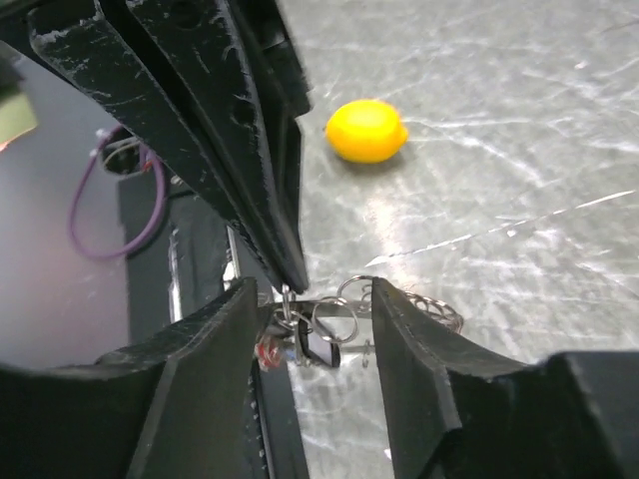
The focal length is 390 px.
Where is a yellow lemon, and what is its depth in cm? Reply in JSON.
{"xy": [366, 132], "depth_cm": 41.5}
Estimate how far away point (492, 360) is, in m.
0.073
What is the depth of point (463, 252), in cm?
40.3
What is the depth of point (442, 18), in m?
0.550
